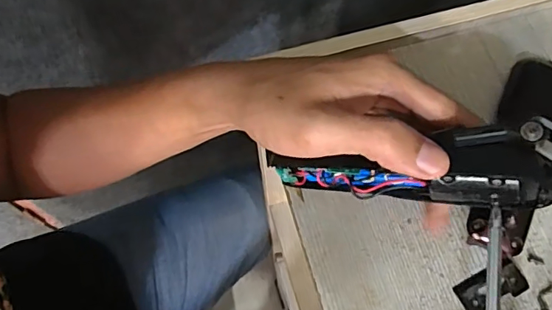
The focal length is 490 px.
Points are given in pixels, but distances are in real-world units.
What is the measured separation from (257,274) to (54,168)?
2.740 feet

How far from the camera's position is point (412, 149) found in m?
0.234

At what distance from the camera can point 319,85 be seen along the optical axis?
0.259 meters

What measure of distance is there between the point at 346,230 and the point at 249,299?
0.893 m

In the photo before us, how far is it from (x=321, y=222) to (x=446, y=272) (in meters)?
0.080

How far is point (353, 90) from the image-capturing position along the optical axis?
0.851 feet

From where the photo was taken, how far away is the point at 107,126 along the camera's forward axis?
356mm

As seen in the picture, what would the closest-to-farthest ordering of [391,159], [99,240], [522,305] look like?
[391,159]
[522,305]
[99,240]

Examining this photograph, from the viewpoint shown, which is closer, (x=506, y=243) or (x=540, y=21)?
(x=506, y=243)

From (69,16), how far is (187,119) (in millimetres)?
333

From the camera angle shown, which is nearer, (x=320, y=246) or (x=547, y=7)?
(x=320, y=246)

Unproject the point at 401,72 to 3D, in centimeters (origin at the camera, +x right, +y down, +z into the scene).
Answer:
(6.7, -4.4, 26.2)

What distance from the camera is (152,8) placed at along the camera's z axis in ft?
1.926

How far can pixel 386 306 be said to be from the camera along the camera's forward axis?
11.16 inches

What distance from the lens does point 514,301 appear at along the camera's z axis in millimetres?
280

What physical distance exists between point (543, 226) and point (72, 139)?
330 millimetres

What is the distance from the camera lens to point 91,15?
575 mm

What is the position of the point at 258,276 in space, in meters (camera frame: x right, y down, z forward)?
(-0.041, 0.289, 1.171)

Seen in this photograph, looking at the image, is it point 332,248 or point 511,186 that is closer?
point 511,186

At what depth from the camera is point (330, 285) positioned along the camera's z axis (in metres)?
0.290

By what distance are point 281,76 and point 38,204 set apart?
0.854 meters

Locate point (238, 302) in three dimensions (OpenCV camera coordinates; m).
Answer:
(-0.085, 0.338, 1.130)

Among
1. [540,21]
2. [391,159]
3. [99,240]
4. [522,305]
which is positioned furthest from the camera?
[99,240]
